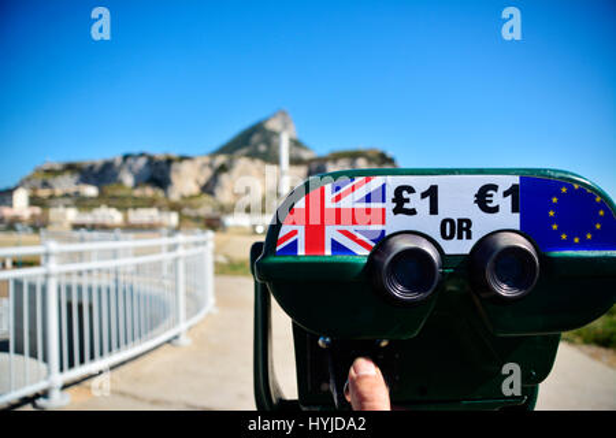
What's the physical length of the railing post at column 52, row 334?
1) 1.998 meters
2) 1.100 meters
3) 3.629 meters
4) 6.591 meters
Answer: 2)
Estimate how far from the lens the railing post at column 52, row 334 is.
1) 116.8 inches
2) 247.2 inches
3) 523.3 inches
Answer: 1)
